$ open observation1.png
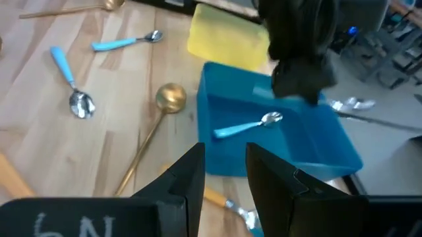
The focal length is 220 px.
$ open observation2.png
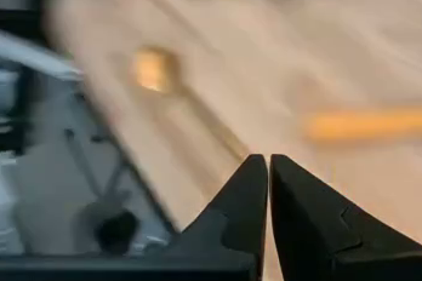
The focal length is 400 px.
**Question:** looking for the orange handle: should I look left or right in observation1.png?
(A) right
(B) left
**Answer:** (B) left

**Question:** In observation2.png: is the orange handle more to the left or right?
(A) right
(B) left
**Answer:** (A) right

